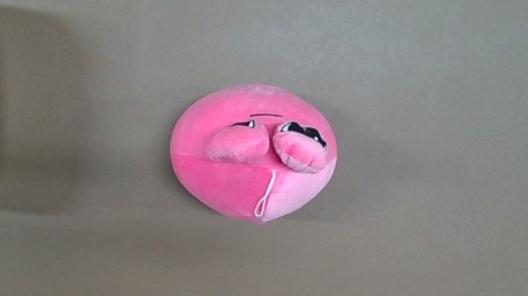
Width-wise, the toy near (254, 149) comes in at 171 mm.
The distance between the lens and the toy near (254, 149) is 428 mm.
